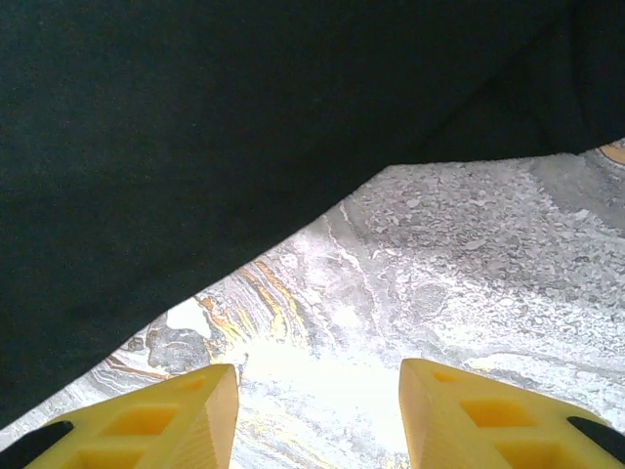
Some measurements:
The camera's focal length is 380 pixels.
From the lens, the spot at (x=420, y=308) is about 13 centimeters away.
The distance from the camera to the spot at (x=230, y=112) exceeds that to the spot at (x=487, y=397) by 6 centimeters.
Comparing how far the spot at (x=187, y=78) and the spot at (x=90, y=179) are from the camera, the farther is the spot at (x=90, y=179).
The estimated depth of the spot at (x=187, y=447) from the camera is 6 centimeters.
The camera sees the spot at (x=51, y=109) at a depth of 16 centimeters.
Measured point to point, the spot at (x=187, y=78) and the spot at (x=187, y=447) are 12 centimeters apart.
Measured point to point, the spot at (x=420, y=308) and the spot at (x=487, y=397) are 6 centimeters apart.
